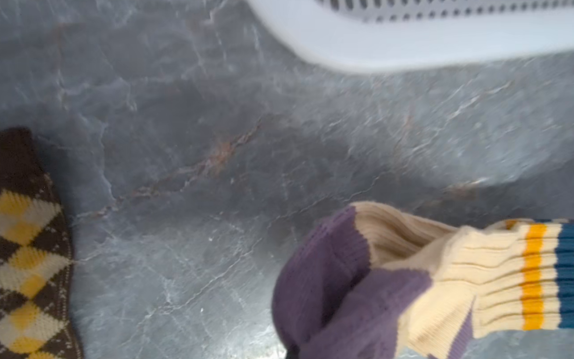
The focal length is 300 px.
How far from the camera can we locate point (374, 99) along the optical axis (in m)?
0.197

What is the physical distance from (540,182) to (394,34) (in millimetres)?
209

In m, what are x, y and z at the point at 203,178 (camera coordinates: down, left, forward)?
(0.000, 0.048, 0.179)

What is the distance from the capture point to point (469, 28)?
0.095 meters

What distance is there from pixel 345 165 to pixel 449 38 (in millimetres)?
106

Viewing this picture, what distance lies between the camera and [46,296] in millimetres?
155

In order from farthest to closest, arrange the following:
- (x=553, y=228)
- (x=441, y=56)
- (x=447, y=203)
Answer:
(x=447, y=203), (x=553, y=228), (x=441, y=56)

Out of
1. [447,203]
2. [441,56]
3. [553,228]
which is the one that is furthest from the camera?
[447,203]

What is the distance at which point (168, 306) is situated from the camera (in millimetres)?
175

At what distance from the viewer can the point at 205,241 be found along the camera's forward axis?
0.179 metres

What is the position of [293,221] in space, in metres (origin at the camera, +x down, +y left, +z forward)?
(0.025, -0.005, 0.187)

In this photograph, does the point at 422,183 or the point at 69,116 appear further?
the point at 422,183

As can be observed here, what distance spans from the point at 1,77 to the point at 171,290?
135mm

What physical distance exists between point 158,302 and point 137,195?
5.8cm

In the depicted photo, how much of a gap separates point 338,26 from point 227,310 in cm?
15.5

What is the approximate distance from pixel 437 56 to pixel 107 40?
169 mm

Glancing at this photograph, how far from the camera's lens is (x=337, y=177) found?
0.192 meters

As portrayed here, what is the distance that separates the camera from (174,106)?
178 millimetres

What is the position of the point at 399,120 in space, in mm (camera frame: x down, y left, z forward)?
(-37, -76, 200)

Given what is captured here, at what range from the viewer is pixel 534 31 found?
9.9cm

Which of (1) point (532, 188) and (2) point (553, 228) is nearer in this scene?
(2) point (553, 228)

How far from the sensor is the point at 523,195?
8.44 inches

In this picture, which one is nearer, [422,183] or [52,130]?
[52,130]
